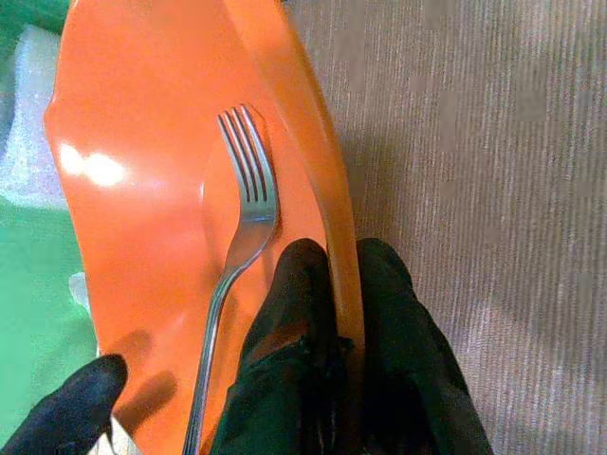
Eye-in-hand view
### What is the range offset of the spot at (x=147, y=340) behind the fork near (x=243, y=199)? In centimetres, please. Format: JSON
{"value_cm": 4.0}

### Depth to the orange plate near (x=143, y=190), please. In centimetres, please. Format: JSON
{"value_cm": 20.1}

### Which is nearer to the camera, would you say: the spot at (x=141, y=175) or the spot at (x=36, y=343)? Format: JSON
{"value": "spot at (x=141, y=175)"}

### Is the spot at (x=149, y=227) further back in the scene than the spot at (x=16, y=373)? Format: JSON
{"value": false}

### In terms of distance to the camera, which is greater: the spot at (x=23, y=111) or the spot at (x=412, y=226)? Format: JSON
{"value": "spot at (x=23, y=111)"}

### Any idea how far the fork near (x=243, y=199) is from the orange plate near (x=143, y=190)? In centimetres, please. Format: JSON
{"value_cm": 7.0}

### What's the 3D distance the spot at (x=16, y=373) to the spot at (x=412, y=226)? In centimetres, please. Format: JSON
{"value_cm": 36.9}

